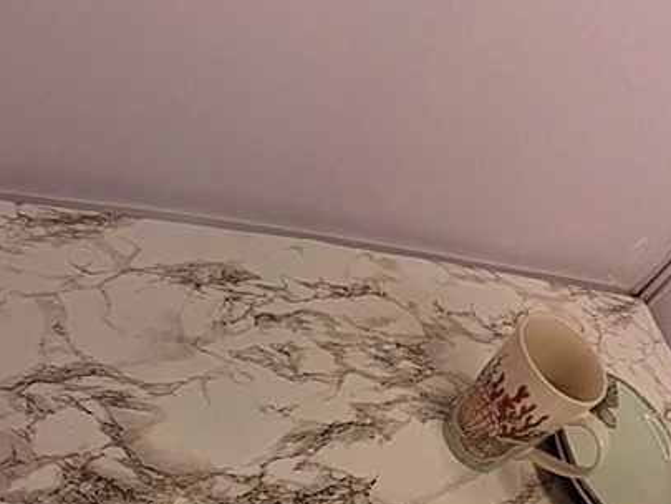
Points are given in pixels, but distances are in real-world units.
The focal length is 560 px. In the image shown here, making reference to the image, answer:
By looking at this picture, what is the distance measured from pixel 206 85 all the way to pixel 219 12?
0.238 feet

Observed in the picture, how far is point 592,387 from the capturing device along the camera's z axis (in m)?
0.421

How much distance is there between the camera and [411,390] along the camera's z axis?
517mm

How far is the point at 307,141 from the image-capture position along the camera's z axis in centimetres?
55.5

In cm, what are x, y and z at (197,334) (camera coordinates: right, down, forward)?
(-11.9, 7.0, 47.0)

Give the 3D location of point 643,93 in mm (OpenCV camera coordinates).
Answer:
(365, -194, 582)

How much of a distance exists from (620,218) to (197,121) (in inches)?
23.15

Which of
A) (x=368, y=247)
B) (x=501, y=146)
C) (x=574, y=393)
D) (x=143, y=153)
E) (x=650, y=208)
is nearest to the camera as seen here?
(x=574, y=393)

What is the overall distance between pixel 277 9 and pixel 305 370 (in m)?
0.316

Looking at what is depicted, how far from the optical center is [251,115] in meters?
0.520

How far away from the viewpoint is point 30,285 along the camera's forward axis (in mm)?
434

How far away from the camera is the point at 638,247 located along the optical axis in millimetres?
798

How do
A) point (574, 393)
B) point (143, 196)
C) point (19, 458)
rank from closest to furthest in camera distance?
point (19, 458) → point (574, 393) → point (143, 196)

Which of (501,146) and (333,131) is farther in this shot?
(501,146)

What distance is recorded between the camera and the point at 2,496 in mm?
306

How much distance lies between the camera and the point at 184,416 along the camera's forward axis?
0.409 m

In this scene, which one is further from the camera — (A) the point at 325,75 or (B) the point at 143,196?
(B) the point at 143,196

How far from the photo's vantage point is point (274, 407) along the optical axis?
0.447 m

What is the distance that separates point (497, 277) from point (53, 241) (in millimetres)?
532

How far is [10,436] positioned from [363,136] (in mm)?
425

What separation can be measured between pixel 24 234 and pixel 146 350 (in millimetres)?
172

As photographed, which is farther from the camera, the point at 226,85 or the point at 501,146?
the point at 501,146

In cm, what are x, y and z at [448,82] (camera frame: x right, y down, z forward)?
(11.1, -17.0, 53.4)
